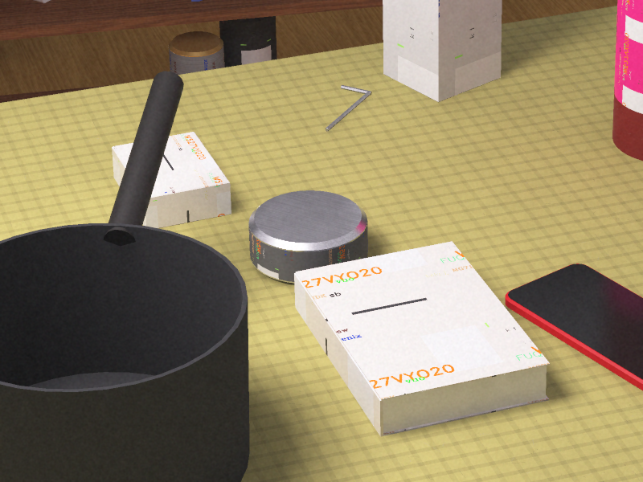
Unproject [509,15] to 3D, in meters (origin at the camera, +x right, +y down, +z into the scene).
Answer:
(0.310, -0.373, 4.167)

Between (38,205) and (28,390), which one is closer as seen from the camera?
(28,390)

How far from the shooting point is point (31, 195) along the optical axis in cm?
191.1

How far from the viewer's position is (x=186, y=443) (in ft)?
4.953

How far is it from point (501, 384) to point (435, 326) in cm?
7.1

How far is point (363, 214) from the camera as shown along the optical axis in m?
1.805

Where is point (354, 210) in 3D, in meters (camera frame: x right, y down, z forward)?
(0.024, -0.022, 1.808)

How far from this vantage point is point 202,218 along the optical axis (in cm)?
187.0

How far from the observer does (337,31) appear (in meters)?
4.128

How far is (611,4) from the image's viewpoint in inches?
165.23

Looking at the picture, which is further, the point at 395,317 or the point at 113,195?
the point at 113,195

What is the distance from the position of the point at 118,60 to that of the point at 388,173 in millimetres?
2169

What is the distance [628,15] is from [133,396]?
600mm

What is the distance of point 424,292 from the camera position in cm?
171.9

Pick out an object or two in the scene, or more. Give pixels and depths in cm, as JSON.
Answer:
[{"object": "hex key", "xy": [351, 107], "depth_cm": 202.1}, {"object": "can", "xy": [305, 233], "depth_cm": 178.0}]

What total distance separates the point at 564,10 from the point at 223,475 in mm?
2720

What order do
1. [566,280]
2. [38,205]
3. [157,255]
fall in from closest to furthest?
1. [157,255]
2. [566,280]
3. [38,205]

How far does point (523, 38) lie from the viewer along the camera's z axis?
2131 mm
